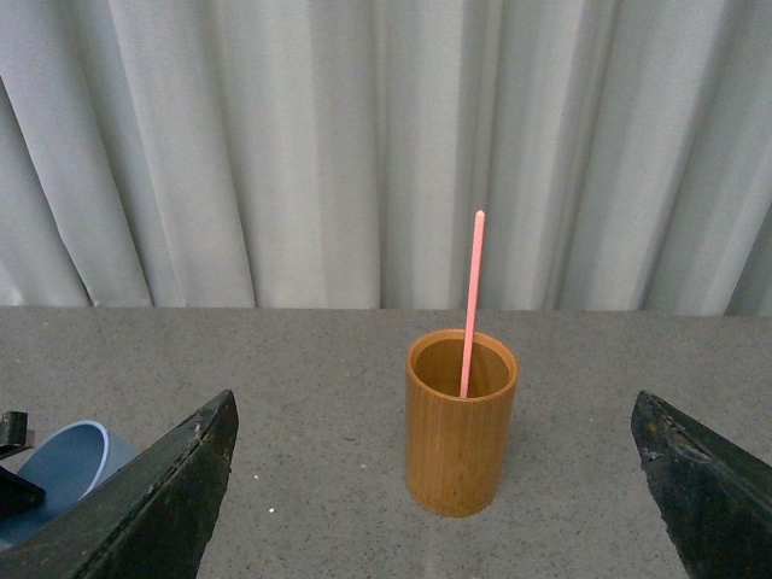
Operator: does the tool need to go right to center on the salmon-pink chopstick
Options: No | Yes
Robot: Yes
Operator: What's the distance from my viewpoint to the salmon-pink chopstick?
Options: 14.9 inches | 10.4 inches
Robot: 14.9 inches
